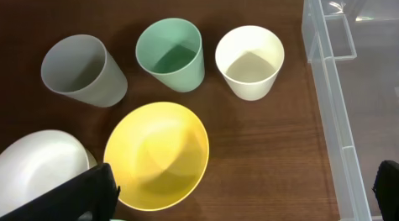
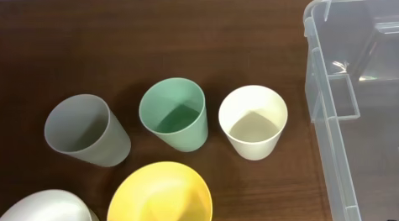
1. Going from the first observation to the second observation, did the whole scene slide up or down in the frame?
Down
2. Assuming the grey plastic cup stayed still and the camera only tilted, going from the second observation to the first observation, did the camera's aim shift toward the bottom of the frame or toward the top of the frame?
Toward the bottom of the frame
